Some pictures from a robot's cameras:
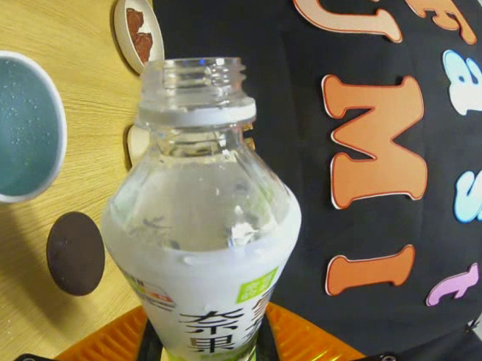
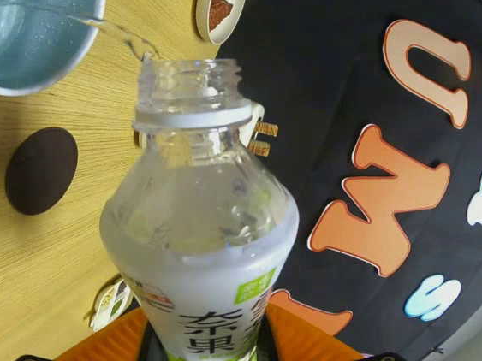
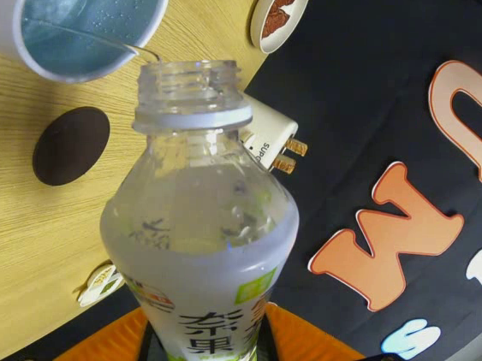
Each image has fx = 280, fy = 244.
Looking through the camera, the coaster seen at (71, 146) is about 0.28 m away.
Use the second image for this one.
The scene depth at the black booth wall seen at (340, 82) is 0.61 m.
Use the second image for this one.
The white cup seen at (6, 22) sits 0.10 m from the camera.
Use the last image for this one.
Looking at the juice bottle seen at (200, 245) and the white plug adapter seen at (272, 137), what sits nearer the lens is the juice bottle.
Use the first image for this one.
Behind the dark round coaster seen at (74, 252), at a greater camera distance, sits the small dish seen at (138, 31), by 0.23 m.
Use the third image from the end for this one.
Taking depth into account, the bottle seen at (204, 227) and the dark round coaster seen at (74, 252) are 0.27 m apart.
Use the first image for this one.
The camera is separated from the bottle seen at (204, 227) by 0.07 m.
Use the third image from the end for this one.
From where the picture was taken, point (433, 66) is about 0.62 m away.
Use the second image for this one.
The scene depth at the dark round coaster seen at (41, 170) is 0.25 m.
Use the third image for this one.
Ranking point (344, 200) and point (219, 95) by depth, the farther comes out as point (344, 200).
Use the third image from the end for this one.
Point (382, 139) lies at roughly 0.64 m from the camera.
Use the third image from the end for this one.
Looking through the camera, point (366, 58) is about 0.62 m away.
